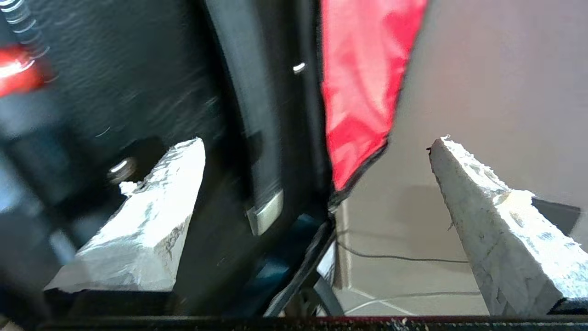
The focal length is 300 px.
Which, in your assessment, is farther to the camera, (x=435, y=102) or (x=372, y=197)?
(x=372, y=197)

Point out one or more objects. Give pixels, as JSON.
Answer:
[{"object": "handle", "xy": [257, 138]}]

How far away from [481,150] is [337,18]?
30.0 centimetres

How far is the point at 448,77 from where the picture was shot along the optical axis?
0.386 m

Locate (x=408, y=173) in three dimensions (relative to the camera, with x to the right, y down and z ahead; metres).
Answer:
(0.185, 0.011, 0.487)

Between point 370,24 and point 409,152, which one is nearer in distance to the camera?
point 370,24

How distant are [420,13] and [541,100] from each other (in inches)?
7.10

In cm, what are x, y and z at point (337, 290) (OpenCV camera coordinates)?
(10.8, 32.4, 77.0)

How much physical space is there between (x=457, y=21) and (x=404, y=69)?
0.082 meters

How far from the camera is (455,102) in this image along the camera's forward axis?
40.0 cm

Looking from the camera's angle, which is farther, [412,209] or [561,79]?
[412,209]

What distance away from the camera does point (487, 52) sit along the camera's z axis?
1.156 feet

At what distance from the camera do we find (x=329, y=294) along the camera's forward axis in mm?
622

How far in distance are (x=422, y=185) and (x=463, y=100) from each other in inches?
5.97

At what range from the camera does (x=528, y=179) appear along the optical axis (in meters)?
0.407

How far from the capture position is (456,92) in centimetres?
39.1

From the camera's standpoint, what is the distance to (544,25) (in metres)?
0.314

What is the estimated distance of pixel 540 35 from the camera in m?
0.320
